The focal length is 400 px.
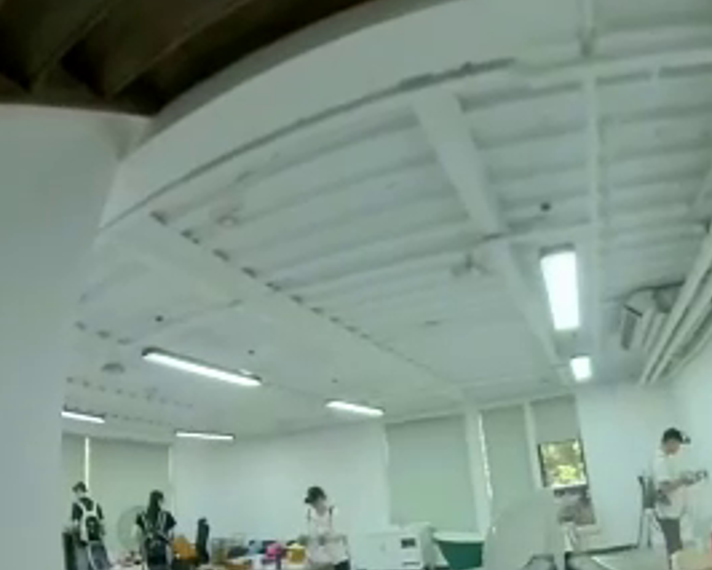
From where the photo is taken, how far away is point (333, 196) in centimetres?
218.8

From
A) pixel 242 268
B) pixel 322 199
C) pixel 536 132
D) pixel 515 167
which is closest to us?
pixel 536 132

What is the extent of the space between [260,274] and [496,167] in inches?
68.19

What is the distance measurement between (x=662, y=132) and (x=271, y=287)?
264.1cm

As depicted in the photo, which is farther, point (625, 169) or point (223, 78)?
point (625, 169)

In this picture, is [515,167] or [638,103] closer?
[638,103]

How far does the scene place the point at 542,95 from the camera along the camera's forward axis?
4.796ft

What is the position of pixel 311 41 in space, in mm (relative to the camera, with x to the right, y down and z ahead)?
(-173, -713, 1223)

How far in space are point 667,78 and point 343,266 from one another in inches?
83.53

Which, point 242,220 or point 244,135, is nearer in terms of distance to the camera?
point 244,135

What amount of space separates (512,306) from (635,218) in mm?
1426

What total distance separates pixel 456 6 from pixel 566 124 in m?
0.850

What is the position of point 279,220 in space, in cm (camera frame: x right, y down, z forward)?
(-41.8, -34.7, 239.3)

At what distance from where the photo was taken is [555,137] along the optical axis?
1.650 meters

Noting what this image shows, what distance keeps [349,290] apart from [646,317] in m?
2.457

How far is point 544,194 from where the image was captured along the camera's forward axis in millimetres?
1994

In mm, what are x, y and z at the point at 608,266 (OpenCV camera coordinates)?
(1734, -190, 2492)

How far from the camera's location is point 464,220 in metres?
2.285

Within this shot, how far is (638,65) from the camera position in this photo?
93.3cm

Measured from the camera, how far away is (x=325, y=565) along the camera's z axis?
12.681 feet

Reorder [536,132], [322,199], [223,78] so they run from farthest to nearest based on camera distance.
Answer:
1. [322,199]
2. [536,132]
3. [223,78]

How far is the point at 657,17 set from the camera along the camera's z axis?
1010mm

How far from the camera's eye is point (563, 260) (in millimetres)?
1857
